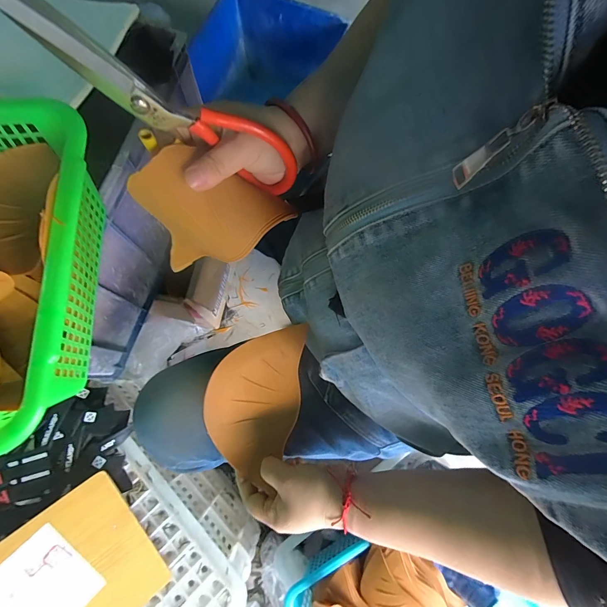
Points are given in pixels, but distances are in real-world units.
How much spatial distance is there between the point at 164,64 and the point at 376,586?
84.9 cm

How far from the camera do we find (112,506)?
1.572ft

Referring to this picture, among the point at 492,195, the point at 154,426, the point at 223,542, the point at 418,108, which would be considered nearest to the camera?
the point at 492,195

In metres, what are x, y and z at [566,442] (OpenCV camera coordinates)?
(0.110, 0.058, 0.134)

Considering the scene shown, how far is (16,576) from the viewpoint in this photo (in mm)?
428

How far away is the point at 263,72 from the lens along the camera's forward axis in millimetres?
989

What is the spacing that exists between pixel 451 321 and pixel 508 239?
0.047 meters

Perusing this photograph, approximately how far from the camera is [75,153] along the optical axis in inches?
10.53

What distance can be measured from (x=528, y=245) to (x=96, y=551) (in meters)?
0.637

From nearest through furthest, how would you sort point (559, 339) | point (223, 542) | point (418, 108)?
1. point (559, 339)
2. point (418, 108)
3. point (223, 542)

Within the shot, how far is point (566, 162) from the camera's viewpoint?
131mm

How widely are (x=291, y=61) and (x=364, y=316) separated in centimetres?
107.0

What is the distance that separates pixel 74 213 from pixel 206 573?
0.544m

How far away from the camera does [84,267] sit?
1.024 ft

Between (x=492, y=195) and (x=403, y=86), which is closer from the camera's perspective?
(x=492, y=195)

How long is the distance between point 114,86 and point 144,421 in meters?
0.333

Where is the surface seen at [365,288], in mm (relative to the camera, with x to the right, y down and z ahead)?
(41, -10, 213)

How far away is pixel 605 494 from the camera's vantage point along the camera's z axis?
122 millimetres

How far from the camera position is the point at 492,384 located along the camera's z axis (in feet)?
0.495

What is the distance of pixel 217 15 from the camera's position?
2.767 ft

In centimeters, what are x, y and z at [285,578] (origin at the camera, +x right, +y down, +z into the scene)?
(-3.6, 53.9, 63.0)

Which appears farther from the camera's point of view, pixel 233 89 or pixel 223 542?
pixel 233 89
